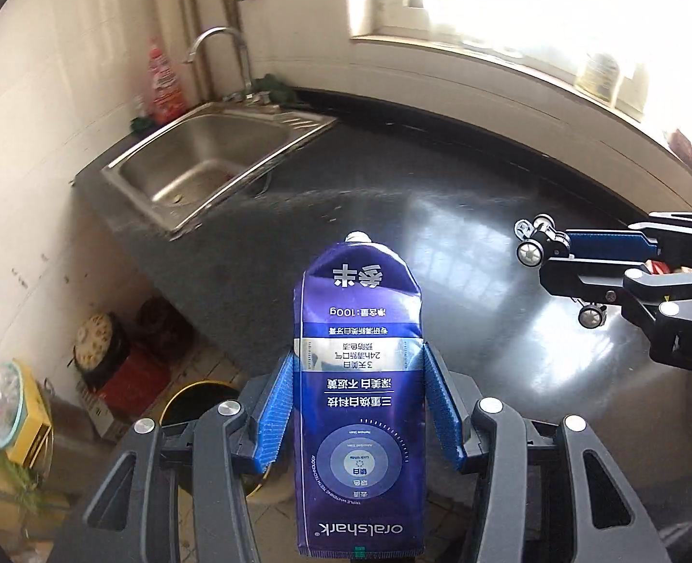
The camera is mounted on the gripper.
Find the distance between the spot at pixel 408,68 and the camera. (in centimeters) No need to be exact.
~44 centimetres.

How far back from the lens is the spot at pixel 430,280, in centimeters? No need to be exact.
~31 centimetres.

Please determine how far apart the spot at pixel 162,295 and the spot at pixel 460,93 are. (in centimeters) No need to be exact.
~56 centimetres.

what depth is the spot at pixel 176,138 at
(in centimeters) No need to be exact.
~66 centimetres.

